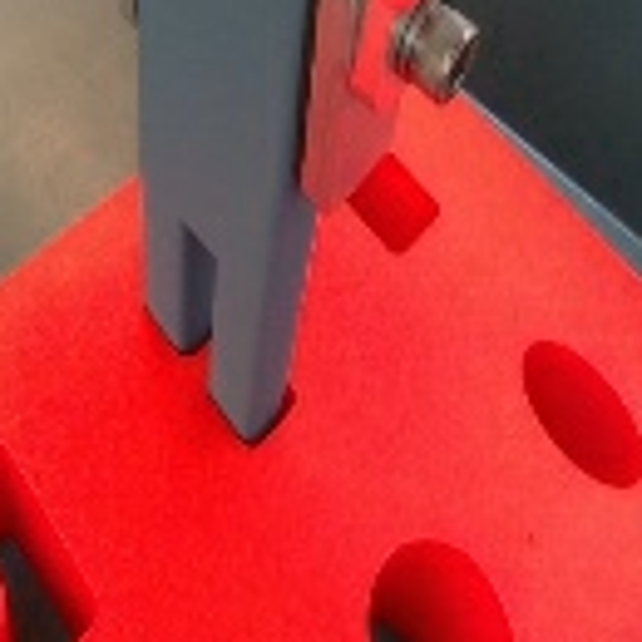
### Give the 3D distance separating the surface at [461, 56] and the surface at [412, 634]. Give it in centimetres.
approx. 15.4 centimetres

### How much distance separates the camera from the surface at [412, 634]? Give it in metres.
approx. 0.228 metres

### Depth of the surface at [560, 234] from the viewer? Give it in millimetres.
approx. 254 millimetres

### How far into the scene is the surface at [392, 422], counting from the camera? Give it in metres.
approx. 0.210 metres

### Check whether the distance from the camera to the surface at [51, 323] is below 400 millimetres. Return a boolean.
true

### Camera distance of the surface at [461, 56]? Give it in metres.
approx. 0.106 metres

